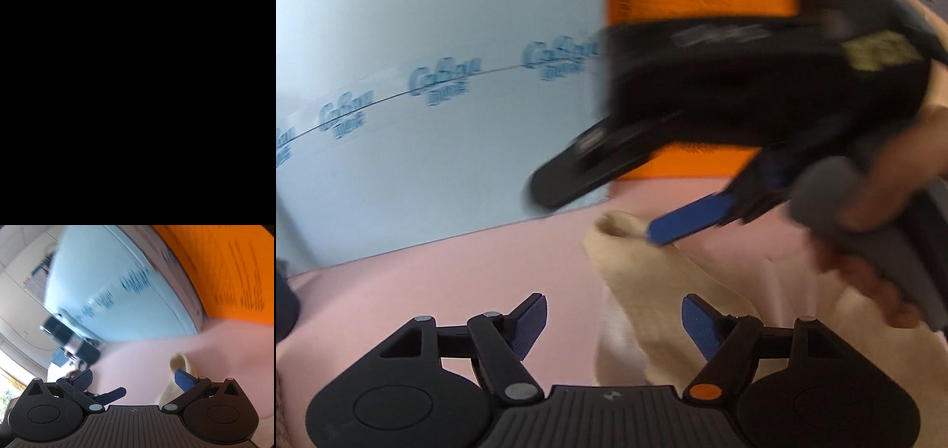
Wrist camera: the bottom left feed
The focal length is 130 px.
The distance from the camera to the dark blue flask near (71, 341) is 0.352 meters.
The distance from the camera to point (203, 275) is 0.143 meters.
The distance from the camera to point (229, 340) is 0.154 meters.
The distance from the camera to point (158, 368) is 0.214 meters.
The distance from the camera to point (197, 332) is 0.197 meters.
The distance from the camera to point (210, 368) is 0.153 meters.
